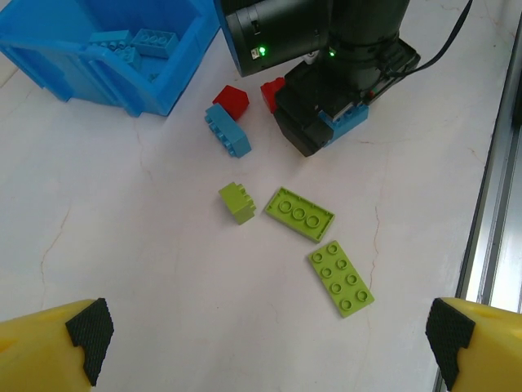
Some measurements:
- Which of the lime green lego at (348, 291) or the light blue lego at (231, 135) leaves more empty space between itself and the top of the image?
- the lime green lego
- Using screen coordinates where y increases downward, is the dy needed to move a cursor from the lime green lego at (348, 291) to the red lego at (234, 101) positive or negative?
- negative
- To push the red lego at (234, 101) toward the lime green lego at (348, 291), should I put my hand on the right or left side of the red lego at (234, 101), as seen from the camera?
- left
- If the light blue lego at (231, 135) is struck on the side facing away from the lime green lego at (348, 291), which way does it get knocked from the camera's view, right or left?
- right
